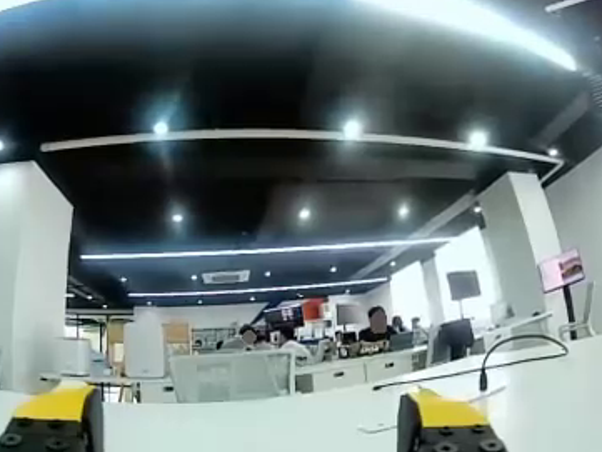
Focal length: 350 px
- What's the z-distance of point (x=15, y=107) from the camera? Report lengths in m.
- 2.193 metres
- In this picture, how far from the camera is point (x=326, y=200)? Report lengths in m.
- 4.779 metres
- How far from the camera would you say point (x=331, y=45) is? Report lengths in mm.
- 2401 millimetres
